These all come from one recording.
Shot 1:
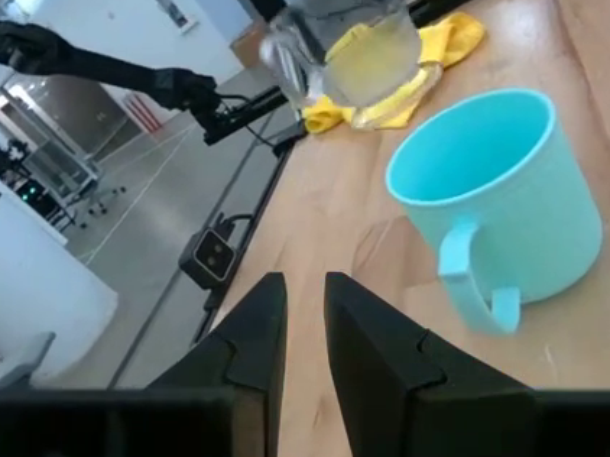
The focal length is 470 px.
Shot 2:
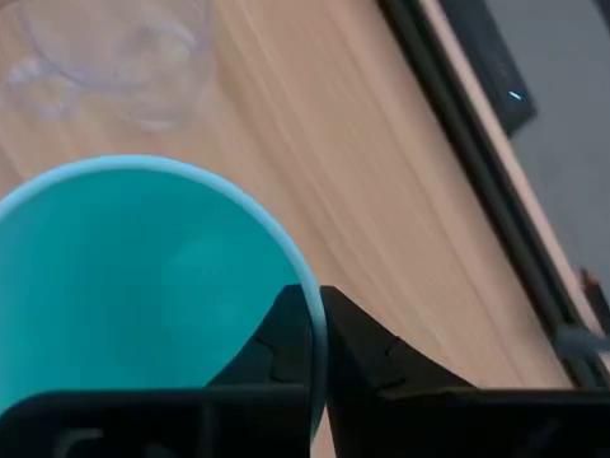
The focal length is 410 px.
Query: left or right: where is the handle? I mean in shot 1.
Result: right
